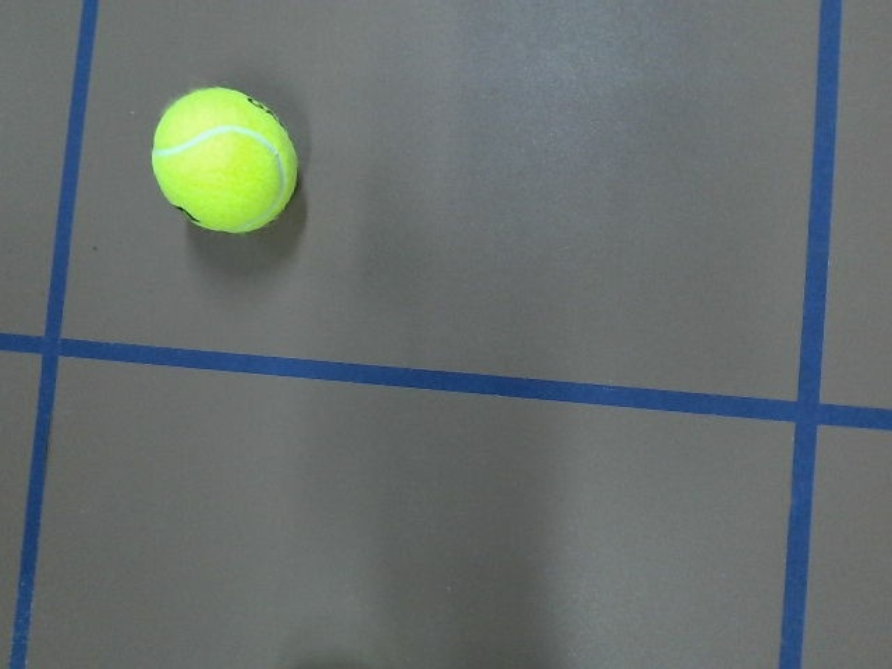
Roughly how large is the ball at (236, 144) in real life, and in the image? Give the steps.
Real size ≈ 6.3 cm
Opposite edges: (182, 211), (267, 107)
Size in pixels = √((267 - 182)² + (211 - 107)²) = 134 px
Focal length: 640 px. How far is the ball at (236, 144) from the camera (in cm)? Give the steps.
Distance from the camera = focal length · real size / size in pixels = 640 · 6.3 / 134 = 30.1 cm
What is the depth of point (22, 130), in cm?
37.5
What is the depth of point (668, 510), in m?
0.318
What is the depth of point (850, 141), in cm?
31.3
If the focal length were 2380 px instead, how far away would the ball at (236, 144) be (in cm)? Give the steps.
Distance from the camera = focal length · real size / size in pixels = 2380 · 6.3 / 134 = 111.9 cm
